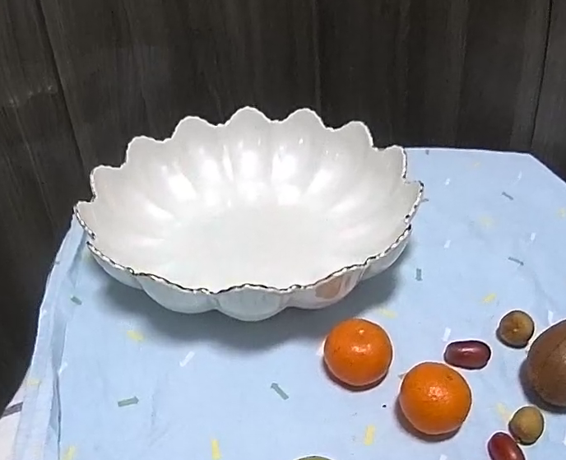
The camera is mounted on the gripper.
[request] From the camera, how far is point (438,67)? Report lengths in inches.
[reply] Depth: 26.7 in.
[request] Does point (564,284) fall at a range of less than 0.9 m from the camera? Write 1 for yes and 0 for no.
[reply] 1
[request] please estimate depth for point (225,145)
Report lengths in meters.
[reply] Close to 0.526 m.
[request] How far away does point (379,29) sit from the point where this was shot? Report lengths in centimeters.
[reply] I'd estimate 72.1 cm.
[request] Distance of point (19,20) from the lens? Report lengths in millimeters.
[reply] The depth is 477 mm.
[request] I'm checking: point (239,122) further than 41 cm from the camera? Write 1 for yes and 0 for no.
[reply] 1
